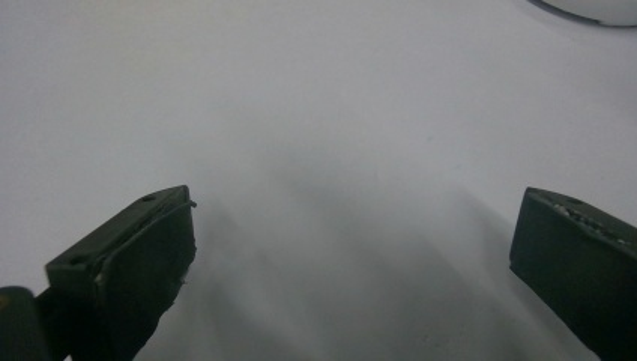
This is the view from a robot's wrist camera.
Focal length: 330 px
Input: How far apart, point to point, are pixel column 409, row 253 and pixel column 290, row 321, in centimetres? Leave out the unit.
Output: 4.5
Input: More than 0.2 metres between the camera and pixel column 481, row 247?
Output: Nope
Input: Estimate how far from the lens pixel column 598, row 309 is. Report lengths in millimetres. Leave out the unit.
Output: 66
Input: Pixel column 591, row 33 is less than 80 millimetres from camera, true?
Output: Nope
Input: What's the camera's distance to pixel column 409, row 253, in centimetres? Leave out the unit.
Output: 11.2
